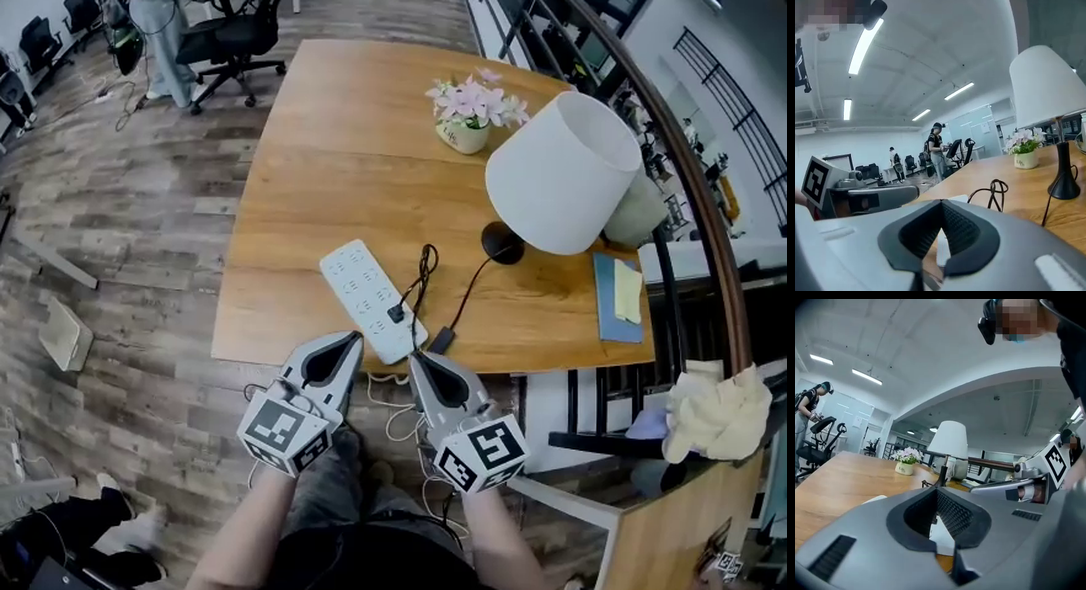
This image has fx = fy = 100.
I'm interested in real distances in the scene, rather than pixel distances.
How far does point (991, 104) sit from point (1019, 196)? About 14.7 feet
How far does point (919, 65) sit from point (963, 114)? About 8.5 feet
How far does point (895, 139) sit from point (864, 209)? About 17.6 feet
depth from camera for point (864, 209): About 0.3 feet
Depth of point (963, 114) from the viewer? About 14.0 feet
